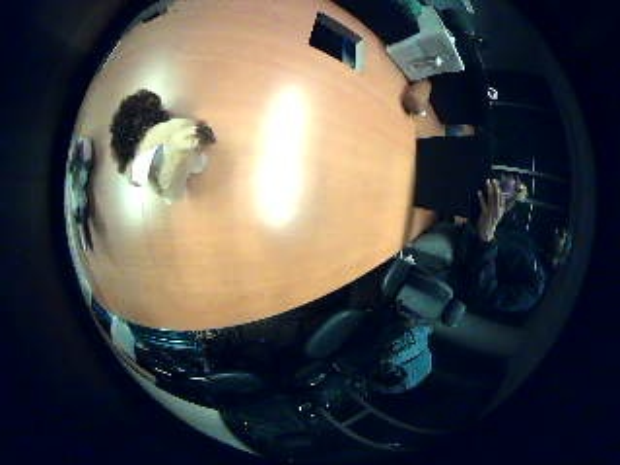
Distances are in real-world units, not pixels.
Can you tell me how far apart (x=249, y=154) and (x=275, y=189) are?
67 millimetres

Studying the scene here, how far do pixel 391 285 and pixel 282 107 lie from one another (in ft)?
4.94

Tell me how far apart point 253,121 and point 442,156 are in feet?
1.79

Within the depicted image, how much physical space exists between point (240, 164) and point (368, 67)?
408 millimetres

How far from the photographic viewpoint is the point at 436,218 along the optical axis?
2.421 feet

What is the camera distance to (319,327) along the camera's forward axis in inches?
35.49

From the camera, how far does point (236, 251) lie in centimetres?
23.2

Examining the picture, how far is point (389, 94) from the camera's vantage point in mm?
259

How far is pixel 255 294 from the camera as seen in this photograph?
278 millimetres

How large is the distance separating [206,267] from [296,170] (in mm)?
222

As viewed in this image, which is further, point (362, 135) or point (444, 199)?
point (444, 199)

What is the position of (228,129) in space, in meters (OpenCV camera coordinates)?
(-0.122, -0.136, 0.158)

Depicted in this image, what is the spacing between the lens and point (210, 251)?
21.2cm

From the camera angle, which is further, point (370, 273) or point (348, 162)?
point (370, 273)

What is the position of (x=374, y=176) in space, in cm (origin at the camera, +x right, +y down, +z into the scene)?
(16.4, -13.9, 32.8)

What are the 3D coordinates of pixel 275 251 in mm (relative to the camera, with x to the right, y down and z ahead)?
(-63, 36, 267)

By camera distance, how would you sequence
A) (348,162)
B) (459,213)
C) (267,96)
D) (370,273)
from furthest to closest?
(370,273), (459,213), (348,162), (267,96)

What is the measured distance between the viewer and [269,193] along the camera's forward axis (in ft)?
0.74

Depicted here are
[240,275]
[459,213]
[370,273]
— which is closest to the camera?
[240,275]

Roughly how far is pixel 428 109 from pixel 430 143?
328mm

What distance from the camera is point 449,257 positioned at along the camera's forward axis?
0.37 metres

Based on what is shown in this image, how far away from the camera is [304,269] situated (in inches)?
12.36

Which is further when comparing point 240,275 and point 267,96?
point 240,275
